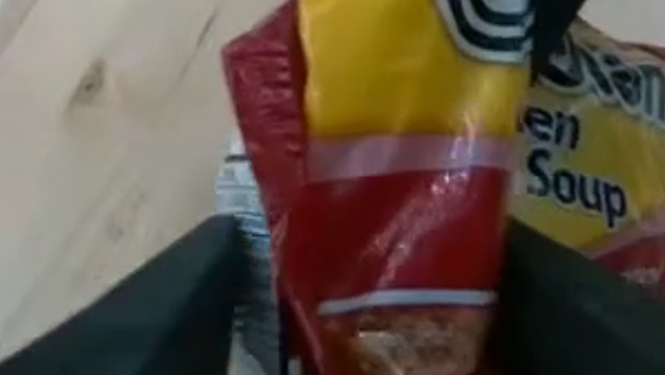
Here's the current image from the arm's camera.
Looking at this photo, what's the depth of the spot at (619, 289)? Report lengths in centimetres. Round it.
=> About 8 centimetres
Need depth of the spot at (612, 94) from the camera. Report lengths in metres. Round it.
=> About 0.12 metres
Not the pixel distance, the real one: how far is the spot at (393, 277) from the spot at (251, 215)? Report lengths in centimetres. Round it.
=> About 2 centimetres
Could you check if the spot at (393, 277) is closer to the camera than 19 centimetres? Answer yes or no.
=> Yes
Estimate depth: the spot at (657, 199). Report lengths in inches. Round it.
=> About 5 inches
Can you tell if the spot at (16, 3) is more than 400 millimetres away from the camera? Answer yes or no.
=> No
